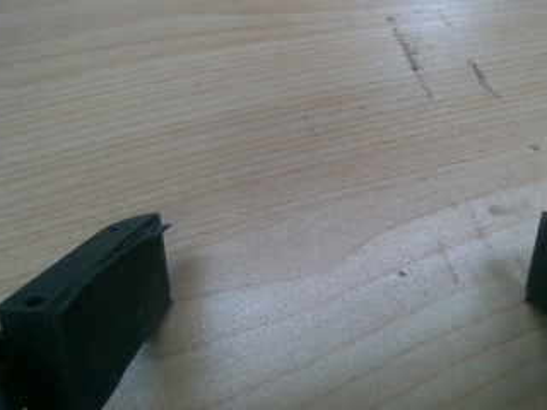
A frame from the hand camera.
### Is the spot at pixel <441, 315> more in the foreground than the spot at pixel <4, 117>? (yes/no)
Yes.

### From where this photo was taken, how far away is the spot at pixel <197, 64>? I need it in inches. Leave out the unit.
5.4

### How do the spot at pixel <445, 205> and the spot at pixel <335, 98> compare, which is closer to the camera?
spot at pixel <445, 205>

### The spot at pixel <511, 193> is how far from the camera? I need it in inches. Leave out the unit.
4.1

